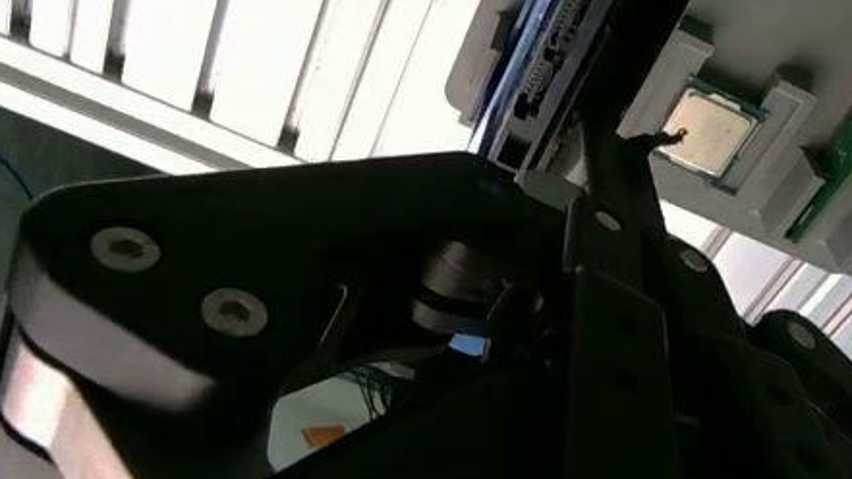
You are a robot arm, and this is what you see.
The processor chip measures 3.3 cm across.
The processor chip lies at roughly 30.6 cm from the camera.
